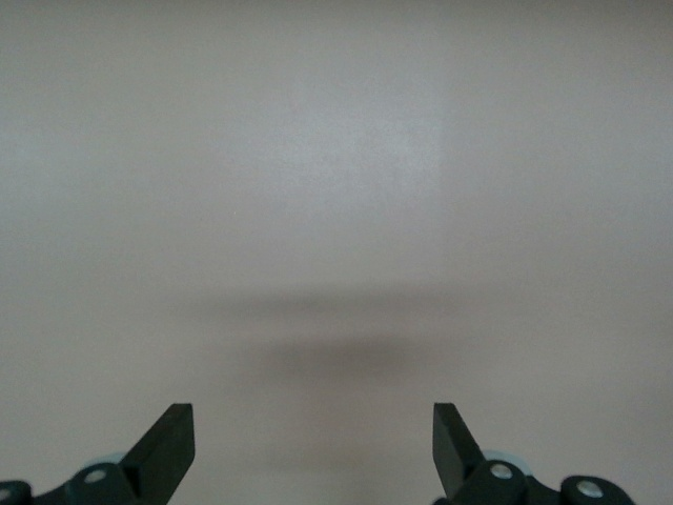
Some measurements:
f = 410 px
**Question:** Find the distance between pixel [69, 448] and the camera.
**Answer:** about 0.566 m

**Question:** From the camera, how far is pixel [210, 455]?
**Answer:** about 0.565 m

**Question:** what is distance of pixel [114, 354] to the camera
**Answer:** about 0.550 m

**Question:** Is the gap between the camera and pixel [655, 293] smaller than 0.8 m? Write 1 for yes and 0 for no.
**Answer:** 1

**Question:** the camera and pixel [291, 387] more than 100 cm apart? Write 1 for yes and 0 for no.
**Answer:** 0

